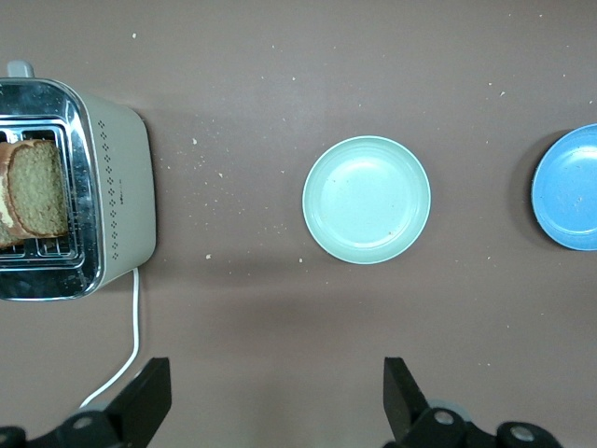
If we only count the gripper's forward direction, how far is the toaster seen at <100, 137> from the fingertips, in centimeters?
Around 26 centimeters forward.
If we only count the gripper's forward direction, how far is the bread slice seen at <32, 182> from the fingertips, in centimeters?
Around 22 centimeters forward.
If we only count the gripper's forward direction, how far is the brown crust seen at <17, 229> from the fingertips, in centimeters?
Around 20 centimeters forward.
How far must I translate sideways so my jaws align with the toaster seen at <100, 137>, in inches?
9 inches left.
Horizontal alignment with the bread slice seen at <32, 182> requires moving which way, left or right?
Confirmed: left.
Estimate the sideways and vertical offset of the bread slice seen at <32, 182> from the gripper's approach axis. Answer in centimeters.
Move the gripper 27 centimeters left and 9 centimeters up.
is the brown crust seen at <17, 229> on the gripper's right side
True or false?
False.
